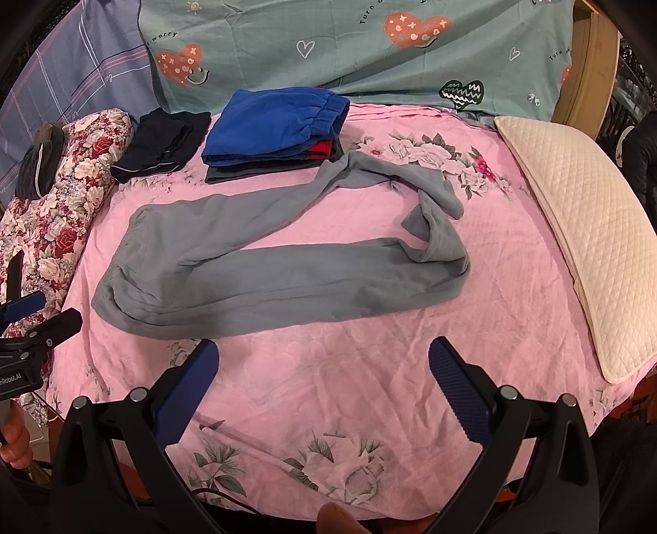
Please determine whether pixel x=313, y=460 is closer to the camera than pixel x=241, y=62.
yes
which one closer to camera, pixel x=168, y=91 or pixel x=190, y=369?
pixel x=190, y=369
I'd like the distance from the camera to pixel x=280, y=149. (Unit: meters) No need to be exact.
approximately 0.35 m
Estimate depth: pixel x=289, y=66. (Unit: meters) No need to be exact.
approximately 0.46 m
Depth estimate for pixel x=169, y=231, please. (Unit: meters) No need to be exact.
approximately 0.38 m
